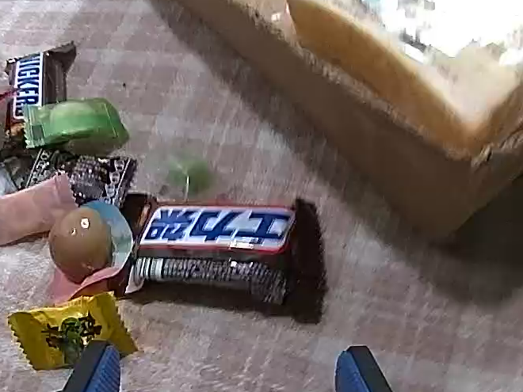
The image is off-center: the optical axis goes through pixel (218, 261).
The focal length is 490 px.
What is the position of the green-wrapped snack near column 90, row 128 expressed in the camera frame? Axes: x right, y down, z forward. Answer in centimetres. Answer: -5.9, -4.5, 20.9
